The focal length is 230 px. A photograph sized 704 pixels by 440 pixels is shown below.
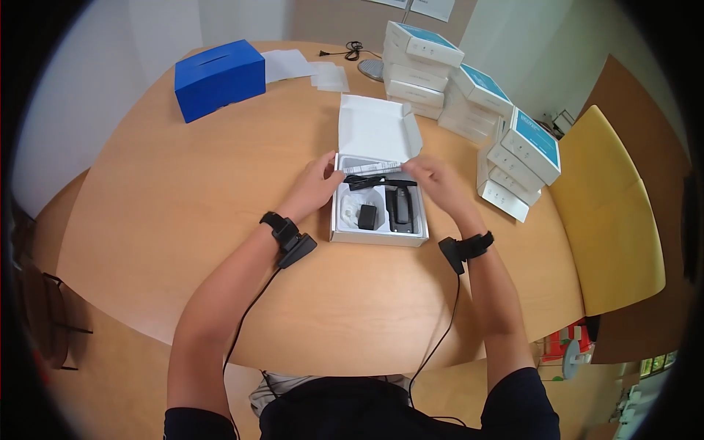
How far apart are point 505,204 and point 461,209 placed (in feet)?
0.935

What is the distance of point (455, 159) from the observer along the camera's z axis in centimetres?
57.2

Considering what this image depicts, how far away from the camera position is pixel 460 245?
36.9 centimetres

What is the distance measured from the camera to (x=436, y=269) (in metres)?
0.431

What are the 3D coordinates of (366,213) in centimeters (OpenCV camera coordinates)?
(2.3, -2.8, 42.4)

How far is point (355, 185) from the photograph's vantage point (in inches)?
18.37

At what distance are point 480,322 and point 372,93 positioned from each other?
743 mm

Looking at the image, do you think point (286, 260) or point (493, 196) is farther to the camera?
point (493, 196)

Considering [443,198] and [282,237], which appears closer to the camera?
[282,237]

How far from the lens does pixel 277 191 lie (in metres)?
0.428

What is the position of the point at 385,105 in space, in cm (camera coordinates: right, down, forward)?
(8.4, -33.3, 54.1)

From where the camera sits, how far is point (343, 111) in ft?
1.654

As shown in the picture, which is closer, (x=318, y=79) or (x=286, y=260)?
(x=286, y=260)

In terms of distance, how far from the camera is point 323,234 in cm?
41.5

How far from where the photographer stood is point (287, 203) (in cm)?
33.9

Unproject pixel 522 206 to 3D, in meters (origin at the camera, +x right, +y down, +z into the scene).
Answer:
(0.480, -0.063, 0.512)

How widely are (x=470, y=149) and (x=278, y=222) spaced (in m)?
0.627

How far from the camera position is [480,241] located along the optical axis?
0.345 m

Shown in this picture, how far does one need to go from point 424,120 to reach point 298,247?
562mm

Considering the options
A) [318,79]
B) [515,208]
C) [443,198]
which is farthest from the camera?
[318,79]

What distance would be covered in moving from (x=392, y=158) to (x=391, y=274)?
0.786 ft

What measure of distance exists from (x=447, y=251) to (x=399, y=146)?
0.842ft

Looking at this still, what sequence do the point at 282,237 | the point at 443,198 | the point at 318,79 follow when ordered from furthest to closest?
the point at 318,79
the point at 443,198
the point at 282,237
